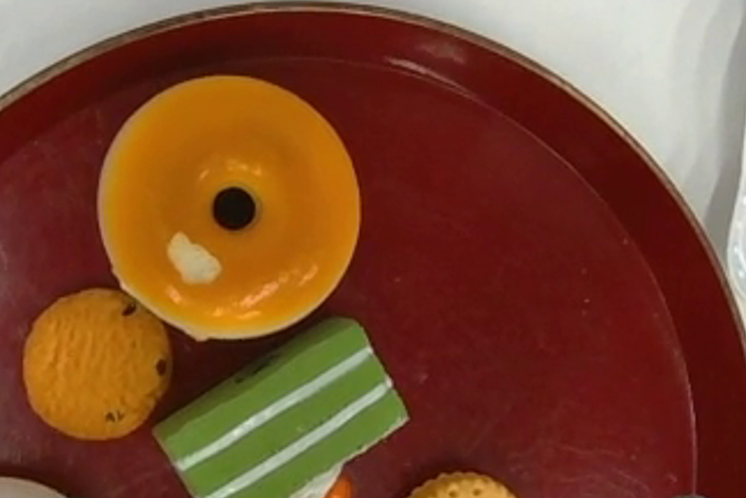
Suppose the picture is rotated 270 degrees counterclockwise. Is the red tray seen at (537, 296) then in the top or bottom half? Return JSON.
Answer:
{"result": "bottom"}
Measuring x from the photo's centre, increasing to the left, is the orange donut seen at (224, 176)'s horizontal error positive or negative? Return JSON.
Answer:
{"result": "positive"}
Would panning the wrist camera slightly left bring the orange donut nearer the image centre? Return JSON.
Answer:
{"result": "yes"}
